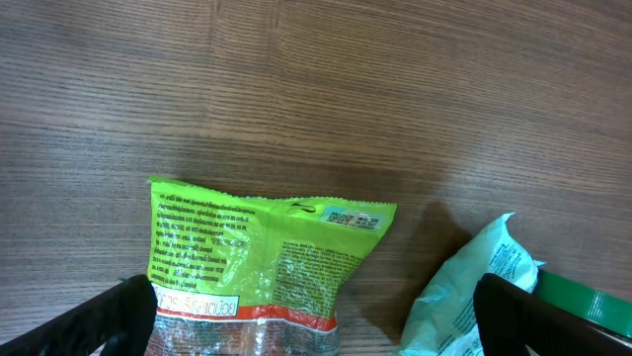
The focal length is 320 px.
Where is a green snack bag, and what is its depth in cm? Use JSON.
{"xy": [255, 257], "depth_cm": 17.9}
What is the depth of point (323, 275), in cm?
18.8
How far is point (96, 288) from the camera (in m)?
0.187
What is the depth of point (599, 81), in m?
0.277
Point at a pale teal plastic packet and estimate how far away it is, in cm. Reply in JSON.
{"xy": [439, 330], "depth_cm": 21.4}
